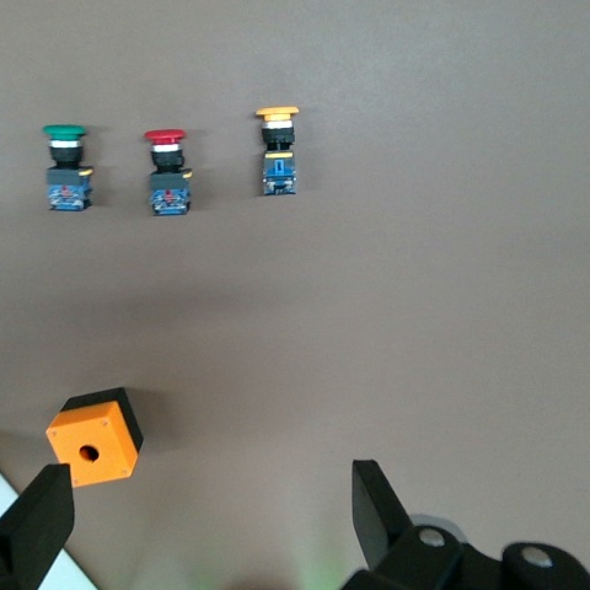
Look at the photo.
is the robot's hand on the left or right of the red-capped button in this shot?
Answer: right
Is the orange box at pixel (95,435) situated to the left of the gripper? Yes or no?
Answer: Yes
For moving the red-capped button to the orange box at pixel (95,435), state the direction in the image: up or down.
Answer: down
